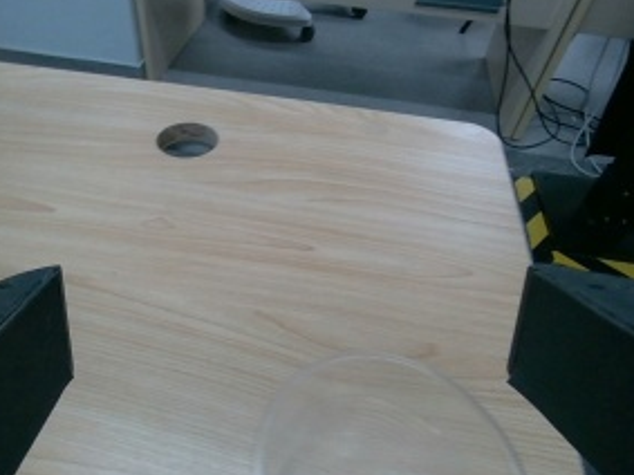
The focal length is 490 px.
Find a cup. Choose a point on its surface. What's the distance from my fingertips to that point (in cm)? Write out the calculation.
Where the fingertips would meet: at (286, 281), depth ~ 11.2 cm
Cup: at (381, 449), depth ~ 22.2 cm
Forward = object depth - fingertip depth = 22.2 - 11.2 = 11.0 cm
Right of the fingertips ~ 5.3 cm
Down from the fingertips ~ 8.4 cm
Distance = sqrt(forward**2 + right**2 + down**2) = sqrt(11.0**2 + 5.3**2 + 8.4**2) = 14.8 cm
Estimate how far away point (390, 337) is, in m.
0.27
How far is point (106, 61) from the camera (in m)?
1.65
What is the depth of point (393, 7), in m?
1.32
